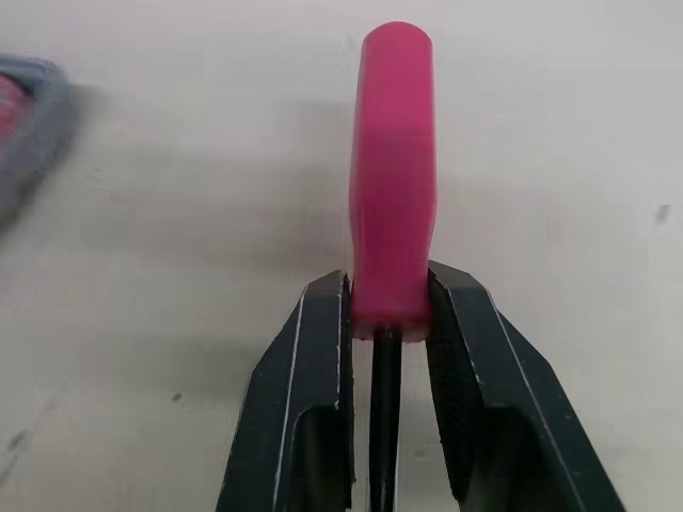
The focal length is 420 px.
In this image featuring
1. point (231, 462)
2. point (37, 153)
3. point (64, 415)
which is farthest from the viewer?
point (37, 153)

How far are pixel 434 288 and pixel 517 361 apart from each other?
0.025 m

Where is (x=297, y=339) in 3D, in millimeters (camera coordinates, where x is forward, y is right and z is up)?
(68, -7, -13)

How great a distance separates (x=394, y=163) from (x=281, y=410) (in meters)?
0.059

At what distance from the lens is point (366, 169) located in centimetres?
9.5

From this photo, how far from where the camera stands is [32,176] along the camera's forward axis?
0.462 ft

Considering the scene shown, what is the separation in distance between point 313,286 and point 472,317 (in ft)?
0.104

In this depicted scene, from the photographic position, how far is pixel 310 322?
7.1 cm

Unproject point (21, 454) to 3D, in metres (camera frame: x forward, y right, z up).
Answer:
(0.104, -0.080, -0.050)

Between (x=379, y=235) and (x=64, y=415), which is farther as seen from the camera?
(x=64, y=415)

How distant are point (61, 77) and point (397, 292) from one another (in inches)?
5.94

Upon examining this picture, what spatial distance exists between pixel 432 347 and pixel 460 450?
23 mm

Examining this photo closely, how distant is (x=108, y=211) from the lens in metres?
0.144

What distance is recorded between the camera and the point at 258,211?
0.471 feet

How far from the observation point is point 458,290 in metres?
0.077

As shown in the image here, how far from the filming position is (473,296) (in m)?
0.075

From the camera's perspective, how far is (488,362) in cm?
6.2

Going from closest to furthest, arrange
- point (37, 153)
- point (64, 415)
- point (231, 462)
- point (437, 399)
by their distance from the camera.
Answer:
1. point (231, 462)
2. point (437, 399)
3. point (64, 415)
4. point (37, 153)

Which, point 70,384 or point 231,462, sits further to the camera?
point 70,384

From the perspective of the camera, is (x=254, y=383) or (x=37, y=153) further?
(x=37, y=153)

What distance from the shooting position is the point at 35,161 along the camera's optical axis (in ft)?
0.464

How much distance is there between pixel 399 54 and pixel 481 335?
7.7 cm

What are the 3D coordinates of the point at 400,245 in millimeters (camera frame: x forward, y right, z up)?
(87, 13, 2)
